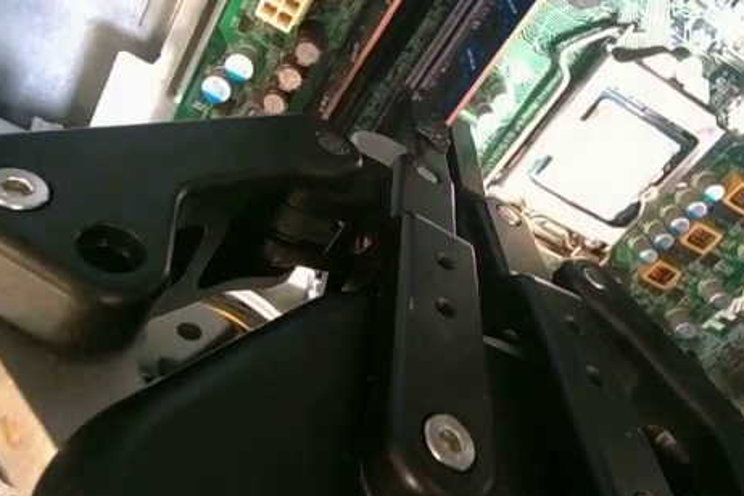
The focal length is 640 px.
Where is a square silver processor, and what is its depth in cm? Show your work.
Location: (619, 144)
Edges: (550, 218), (670, 85)
Apparent span = √((670 - 550)² + (218 - 85)²) = 179 px
True span ≈ 5.4 cm
Distance = focal length · true span / apparent span = 640 · 5.4 / 179 = 19.3 cm
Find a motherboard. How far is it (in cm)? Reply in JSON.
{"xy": [683, 82], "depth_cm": 18.1}
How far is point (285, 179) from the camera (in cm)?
9.8
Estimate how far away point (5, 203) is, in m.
0.07
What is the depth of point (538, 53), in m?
0.18
